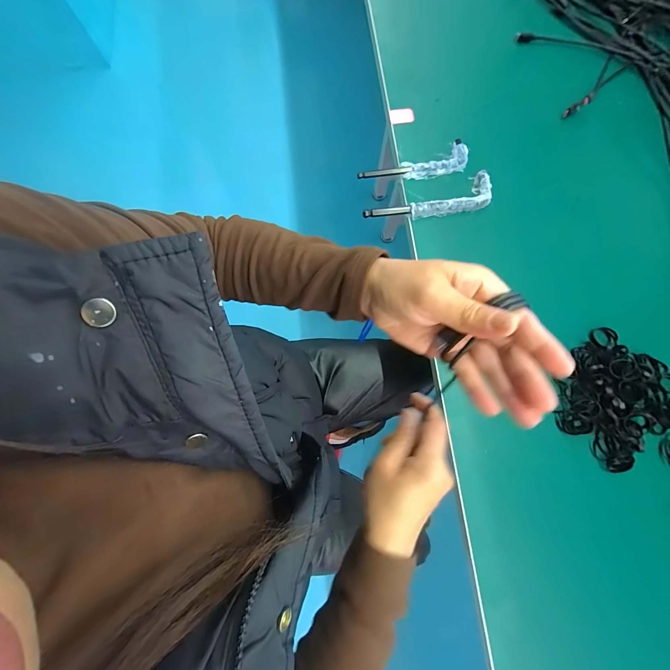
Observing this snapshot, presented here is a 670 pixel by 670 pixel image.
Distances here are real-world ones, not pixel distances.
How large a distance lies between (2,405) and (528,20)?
2.583 ft

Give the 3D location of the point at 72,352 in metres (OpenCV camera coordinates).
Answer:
(-0.095, 0.006, 0.113)

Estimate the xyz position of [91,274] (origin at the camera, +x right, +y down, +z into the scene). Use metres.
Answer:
(-0.091, -0.022, 0.116)

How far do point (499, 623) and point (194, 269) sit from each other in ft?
4.351

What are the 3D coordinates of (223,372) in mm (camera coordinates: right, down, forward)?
(-51, 17, 141)

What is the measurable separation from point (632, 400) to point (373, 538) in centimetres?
32.8

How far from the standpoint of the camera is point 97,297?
0.119 m

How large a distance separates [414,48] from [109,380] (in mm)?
702

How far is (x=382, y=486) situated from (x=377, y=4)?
0.725 m

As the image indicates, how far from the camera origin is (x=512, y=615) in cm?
91.0

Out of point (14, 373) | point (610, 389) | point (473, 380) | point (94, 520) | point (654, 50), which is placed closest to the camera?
point (14, 373)

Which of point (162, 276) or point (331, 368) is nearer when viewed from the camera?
point (162, 276)

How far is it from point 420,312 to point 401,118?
39.5 cm

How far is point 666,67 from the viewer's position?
464 mm

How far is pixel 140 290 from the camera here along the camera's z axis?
122mm

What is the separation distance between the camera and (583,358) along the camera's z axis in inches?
14.87

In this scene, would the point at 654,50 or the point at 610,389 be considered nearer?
the point at 610,389

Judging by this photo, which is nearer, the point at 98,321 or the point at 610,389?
the point at 98,321

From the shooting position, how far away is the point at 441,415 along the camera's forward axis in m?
0.280

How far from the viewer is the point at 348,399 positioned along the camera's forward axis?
1.742 feet

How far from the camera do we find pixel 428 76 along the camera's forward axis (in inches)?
21.45

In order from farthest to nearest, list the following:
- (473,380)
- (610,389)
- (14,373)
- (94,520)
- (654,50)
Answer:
1. (654,50)
2. (610,389)
3. (473,380)
4. (94,520)
5. (14,373)

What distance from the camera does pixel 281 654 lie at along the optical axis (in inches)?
6.78
